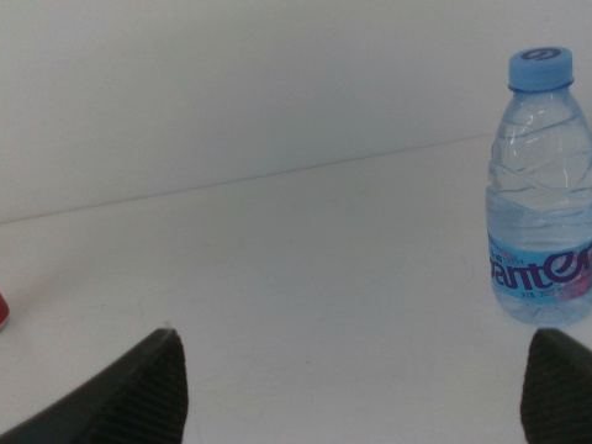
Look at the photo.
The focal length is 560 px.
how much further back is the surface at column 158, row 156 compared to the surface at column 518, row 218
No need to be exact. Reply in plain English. The depth of the surface at column 158, row 156 exceeds that of the surface at column 518, row 218 by 33 centimeters.
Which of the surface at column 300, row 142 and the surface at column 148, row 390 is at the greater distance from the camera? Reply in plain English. Between the surface at column 300, row 142 and the surface at column 148, row 390, the object deeper in the scene is the surface at column 300, row 142.
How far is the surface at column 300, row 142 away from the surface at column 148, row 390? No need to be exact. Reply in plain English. As the crow flies, the surface at column 300, row 142 to the surface at column 148, row 390 is 54 centimeters.
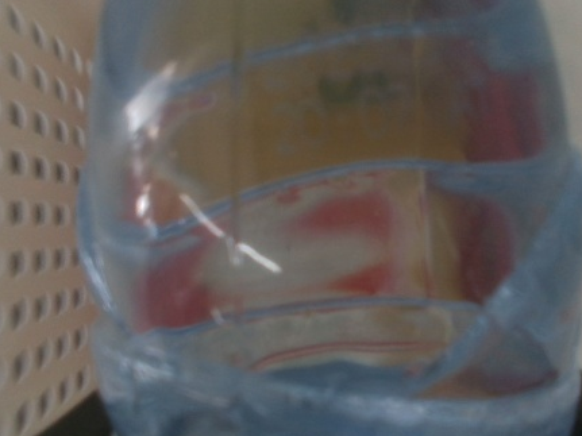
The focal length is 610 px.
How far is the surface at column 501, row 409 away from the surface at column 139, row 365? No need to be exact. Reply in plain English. As the crow flies, the surface at column 501, row 409 to the surface at column 139, row 365 is 6 centimeters.
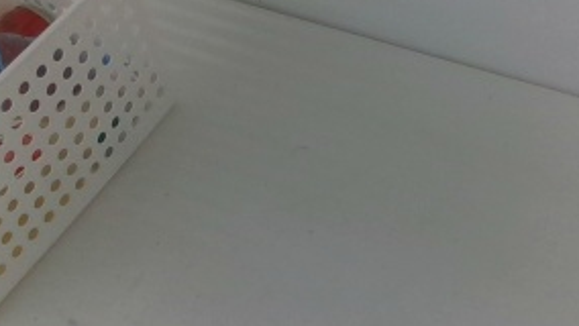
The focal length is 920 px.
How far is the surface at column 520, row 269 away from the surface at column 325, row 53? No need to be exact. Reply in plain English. As the crow flies, the surface at column 520, row 269 to the surface at column 325, row 53 is 24 centimeters.
